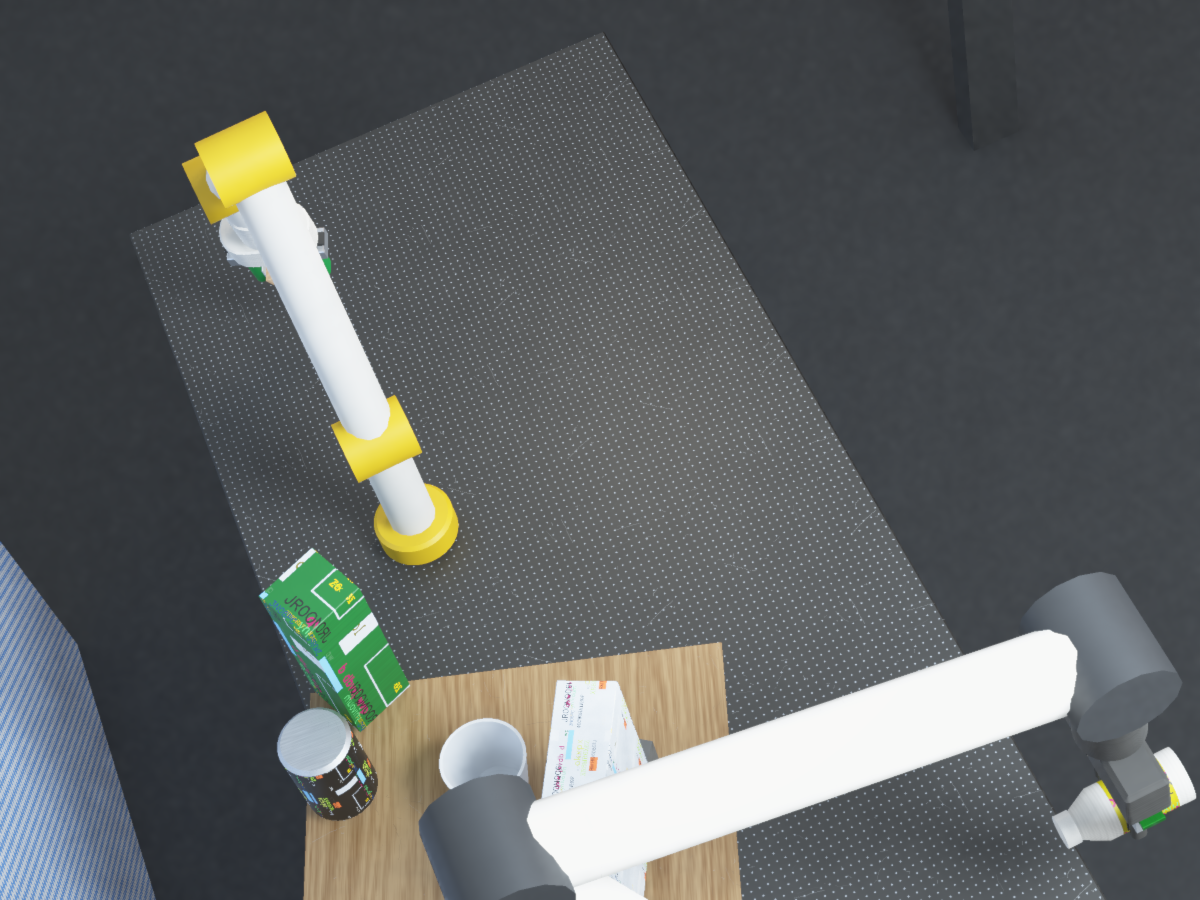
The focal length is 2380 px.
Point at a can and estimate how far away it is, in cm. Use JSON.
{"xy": [327, 764], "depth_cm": 228.5}
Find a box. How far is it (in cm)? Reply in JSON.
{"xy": [335, 639], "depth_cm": 229.9}
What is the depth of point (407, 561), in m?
2.52
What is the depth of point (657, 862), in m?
2.29
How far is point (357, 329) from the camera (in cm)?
271.8
